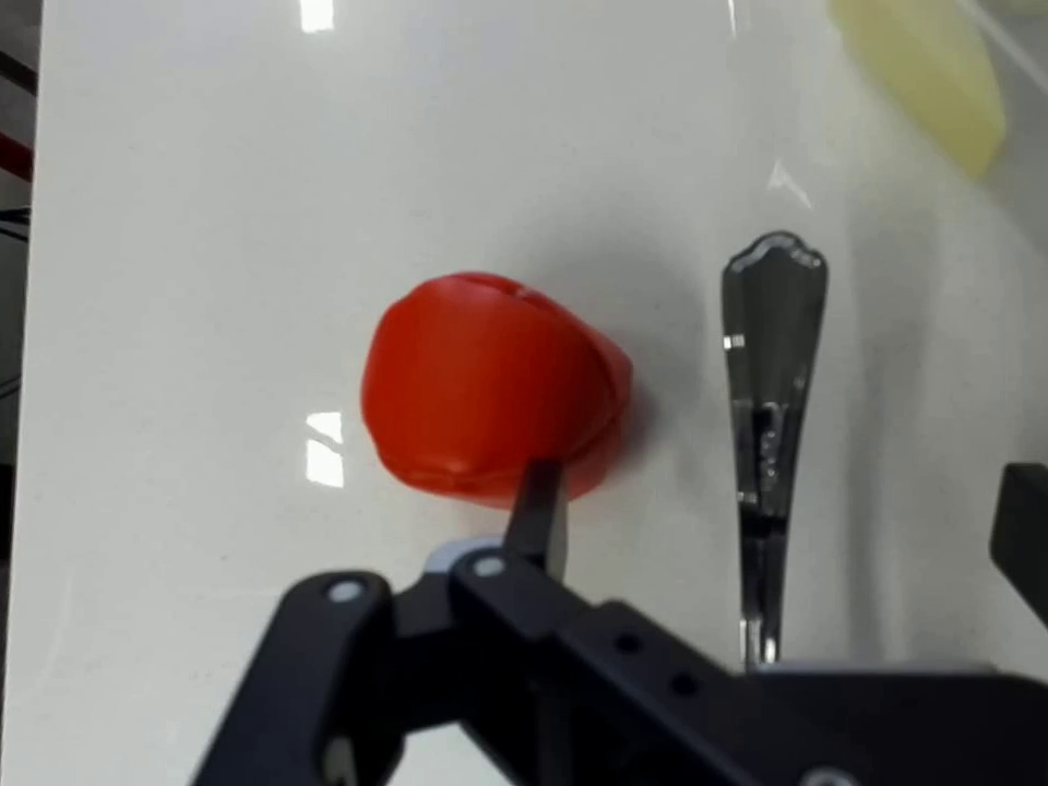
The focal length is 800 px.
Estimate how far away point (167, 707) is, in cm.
21.7
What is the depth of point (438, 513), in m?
0.21
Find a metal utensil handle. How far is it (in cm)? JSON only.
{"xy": [774, 326], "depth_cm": 15.9}
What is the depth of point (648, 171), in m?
0.22
